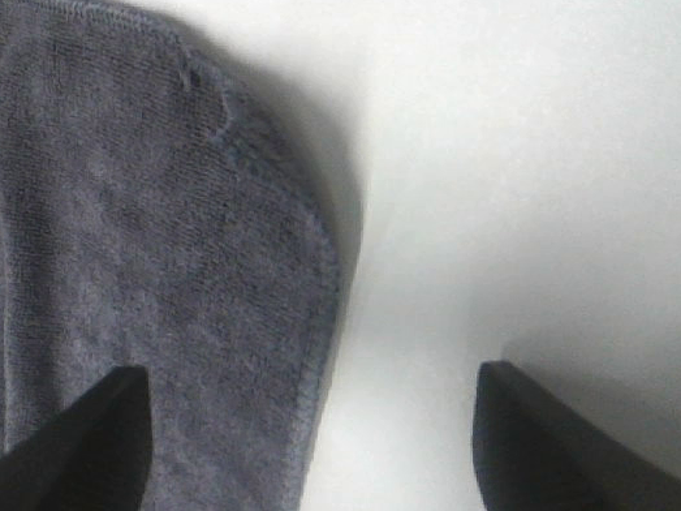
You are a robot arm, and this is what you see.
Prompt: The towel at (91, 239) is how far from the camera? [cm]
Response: 19.7 cm.

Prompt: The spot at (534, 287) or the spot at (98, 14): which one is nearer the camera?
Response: The spot at (534, 287).

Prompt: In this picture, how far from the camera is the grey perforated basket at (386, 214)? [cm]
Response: I can't spot any grey perforated basket.

